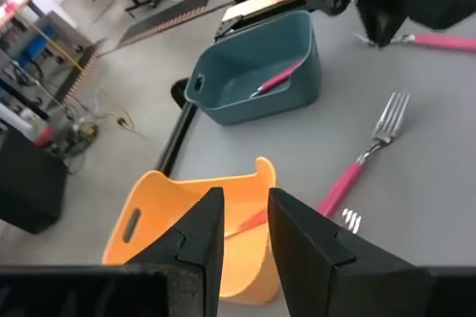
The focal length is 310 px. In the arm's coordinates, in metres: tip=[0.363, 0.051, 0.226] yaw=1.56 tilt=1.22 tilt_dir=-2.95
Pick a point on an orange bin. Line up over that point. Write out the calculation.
Orange bin: at (246, 258)
Going straight down, the gripper lands: below the picture
Offset right in the picture: about -0.102 m
Offset up in the picture: about 0.104 m
Picture right, in the arm's axes = (cos(yaw), sin(yaw)) = (cos(1.56), sin(1.56)) = (0.011, 1.000)
Picture up, in the arm's axes = (-sin(yaw), cos(yaw)) = (-1.000, 0.011)
Move = offset right * picture right + offset up * picture up = -0.102 * (0.011, 1.000) + 0.104 * (-1.000, 0.011) = (-0.105, -0.101) m
New position = tip + move = (0.363, 0.051) + (-0.105, -0.101) = (0.258, -0.050) m
Distance to move = sqrt((-0.105)^2 + (-0.101)^2) = 0.146 m
Already lined up (within 0.02 m)? 0.146 >= 0.02, so no
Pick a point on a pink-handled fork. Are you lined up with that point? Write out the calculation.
Pink-handled fork: at (278, 75)
Going straight down, the gripper lands: below the picture
Offset right in the picture: about -0.010 m
Offset up in the picture: about 0.388 m
Picture right, in the arm's axes = (cos(yaw), sin(yaw)) = (cos(1.56), sin(1.56)) = (0.011, 1.000)
Picture up, in the arm's axes = (-sin(yaw), cos(yaw)) = (-1.000, 0.011)
Move = offset right * picture right + offset up * picture up = -0.010 * (0.011, 1.000) + 0.388 * (-1.000, 0.011) = (-0.388, -0.006) m
New position = tip + move = (0.363, 0.051) + (-0.388, -0.006) = (-0.025, 0.045) m
Distance to move = sqrt((-0.388)^2 + (-0.006)^2) = 0.388 m
Lined up (within 0.02 m)? 0.388 >= 0.02, so no
